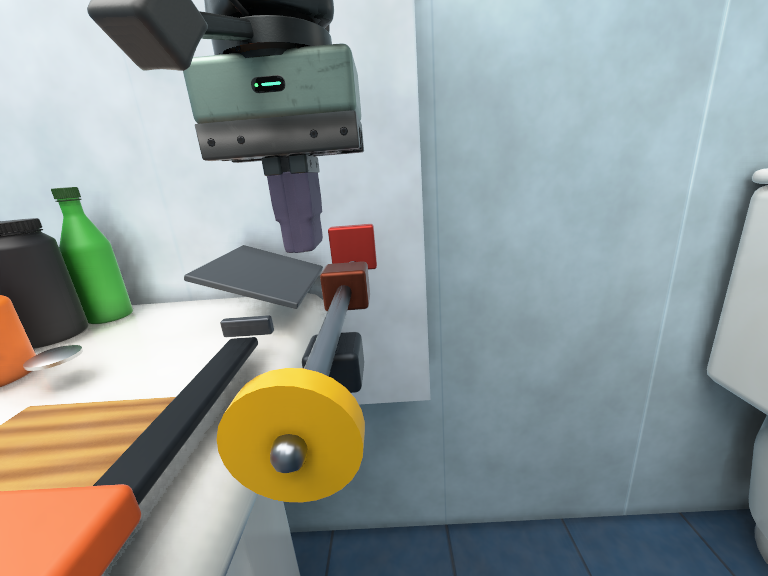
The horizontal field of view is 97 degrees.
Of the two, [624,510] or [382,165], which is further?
[624,510]

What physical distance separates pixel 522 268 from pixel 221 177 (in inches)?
26.00

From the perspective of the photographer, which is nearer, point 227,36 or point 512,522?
point 227,36

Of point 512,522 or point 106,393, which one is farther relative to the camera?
point 512,522

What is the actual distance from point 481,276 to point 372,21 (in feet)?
1.77

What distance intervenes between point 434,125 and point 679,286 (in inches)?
27.54

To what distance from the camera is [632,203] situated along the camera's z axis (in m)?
0.76

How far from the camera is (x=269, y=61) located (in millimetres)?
187

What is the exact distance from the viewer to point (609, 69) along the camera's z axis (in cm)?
67.3

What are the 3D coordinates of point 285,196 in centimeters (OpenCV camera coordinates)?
(-6.3, -5.8, 21.7)

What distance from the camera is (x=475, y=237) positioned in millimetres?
782

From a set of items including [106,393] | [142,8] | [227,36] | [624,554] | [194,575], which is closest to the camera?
[142,8]

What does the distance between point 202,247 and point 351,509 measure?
90.6 cm

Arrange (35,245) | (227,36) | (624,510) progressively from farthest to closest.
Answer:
(624,510) > (35,245) > (227,36)

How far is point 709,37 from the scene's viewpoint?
65.6 cm

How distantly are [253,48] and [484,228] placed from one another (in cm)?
66.3

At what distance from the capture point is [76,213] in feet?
1.75

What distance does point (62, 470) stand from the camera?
10.23 inches

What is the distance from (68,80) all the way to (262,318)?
1.712 ft

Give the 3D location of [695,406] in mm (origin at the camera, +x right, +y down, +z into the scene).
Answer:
(849, 323, 927)

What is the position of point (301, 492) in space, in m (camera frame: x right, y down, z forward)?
(-0.045, 0.112, 0.187)

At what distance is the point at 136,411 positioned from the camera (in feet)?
1.06

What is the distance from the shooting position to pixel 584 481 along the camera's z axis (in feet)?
3.33
